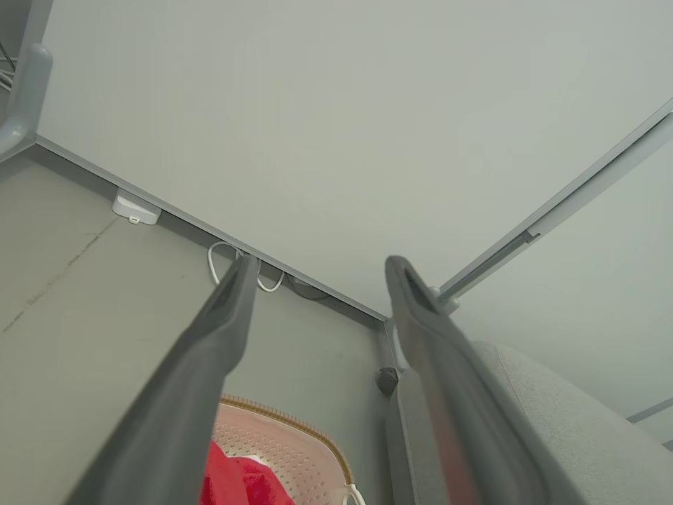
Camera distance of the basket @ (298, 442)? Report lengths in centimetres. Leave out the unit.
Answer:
49.8
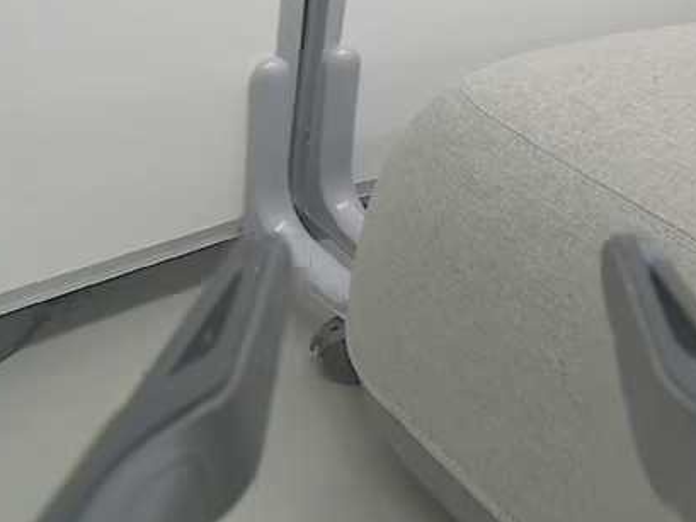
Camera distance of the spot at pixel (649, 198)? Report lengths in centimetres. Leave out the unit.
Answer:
40.3
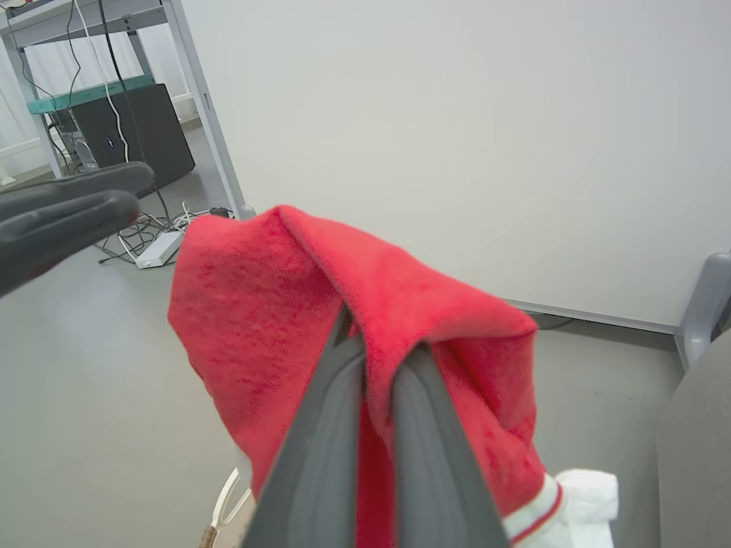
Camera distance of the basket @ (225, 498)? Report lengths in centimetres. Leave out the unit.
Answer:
42.7
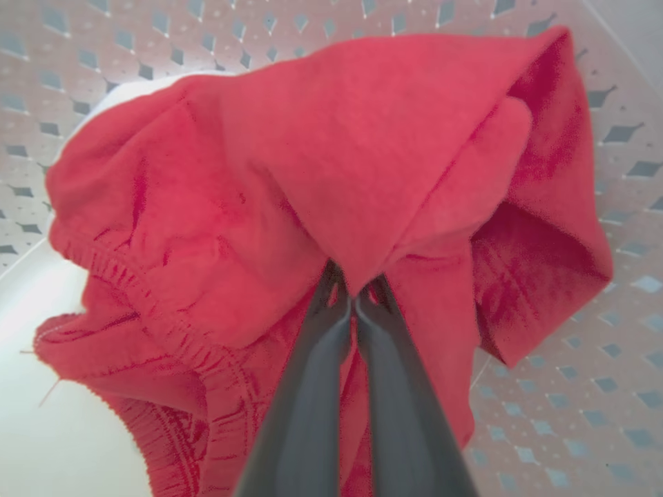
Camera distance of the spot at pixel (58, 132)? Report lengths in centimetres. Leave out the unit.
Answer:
12.6
